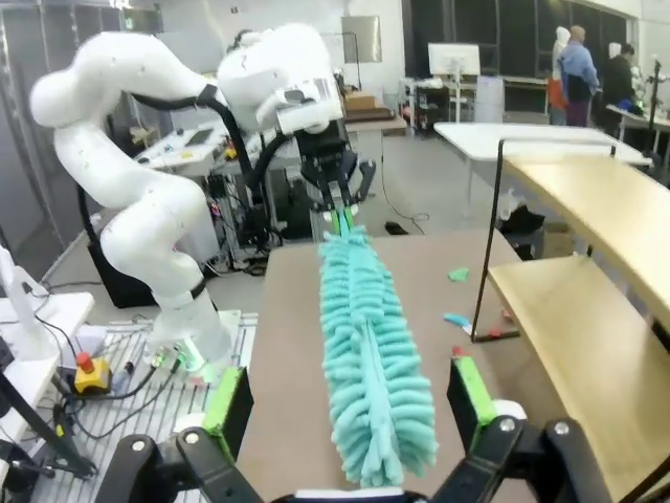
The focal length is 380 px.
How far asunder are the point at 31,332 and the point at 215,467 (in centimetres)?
90.0

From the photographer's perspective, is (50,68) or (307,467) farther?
(50,68)

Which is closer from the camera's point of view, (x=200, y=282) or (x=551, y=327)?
(x=551, y=327)

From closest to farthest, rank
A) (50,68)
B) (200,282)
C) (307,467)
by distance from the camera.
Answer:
(307,467) → (200,282) → (50,68)

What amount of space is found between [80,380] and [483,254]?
3.288 ft

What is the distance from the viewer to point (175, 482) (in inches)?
3.44

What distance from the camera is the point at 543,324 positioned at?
0.423 metres

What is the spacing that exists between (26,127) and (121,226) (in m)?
3.160

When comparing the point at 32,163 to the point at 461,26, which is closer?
the point at 32,163

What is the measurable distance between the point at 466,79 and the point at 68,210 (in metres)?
5.293

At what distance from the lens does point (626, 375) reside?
331mm

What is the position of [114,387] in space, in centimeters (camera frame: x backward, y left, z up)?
(-74.5, 51.6, -29.1)

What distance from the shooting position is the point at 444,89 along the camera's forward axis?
4831 millimetres

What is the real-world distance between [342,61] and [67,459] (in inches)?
245.29

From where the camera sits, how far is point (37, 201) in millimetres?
2608

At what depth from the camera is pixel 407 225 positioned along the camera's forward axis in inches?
111.79

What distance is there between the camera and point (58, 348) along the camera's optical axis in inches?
28.07

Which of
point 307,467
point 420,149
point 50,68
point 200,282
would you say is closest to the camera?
point 307,467

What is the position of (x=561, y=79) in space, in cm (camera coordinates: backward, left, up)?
(-370.0, -283.5, 229.3)

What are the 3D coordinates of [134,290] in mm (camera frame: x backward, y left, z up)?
(-2123, 1251, -174)

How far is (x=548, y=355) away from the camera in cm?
38.1

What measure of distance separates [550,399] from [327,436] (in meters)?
0.352

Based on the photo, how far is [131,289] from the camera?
2117 millimetres
